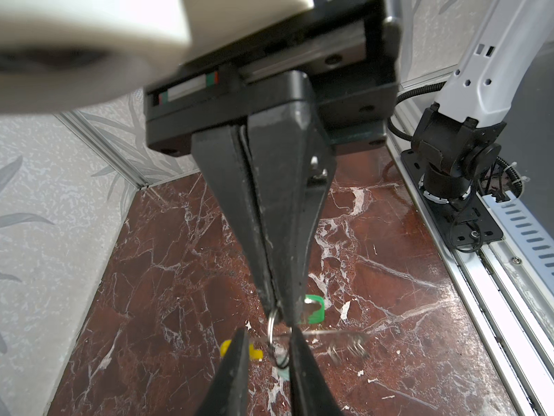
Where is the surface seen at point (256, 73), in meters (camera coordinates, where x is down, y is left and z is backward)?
(-0.046, 0.008, -0.085)

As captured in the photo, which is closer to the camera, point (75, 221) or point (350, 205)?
point (350, 205)

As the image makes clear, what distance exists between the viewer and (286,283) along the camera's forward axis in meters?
0.091

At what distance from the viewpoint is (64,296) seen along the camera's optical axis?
51.0 centimetres

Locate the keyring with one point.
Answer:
(270, 330)

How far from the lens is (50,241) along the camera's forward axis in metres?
0.506

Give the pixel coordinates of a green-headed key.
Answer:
(315, 309)

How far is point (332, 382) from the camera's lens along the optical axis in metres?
0.313

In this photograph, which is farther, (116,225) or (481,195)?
(116,225)

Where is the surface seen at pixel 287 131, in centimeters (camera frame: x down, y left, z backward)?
(-2.3, -0.3, -7.5)

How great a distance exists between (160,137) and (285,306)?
82mm

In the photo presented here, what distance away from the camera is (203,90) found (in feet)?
0.286

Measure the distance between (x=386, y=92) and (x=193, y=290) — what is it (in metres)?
0.466

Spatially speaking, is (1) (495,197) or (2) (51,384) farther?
(2) (51,384)

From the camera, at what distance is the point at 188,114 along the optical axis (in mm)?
89

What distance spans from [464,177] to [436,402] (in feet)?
0.858

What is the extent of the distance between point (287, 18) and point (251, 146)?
0.126ft

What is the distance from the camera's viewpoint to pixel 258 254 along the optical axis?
0.092m

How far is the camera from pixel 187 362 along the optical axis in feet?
1.264
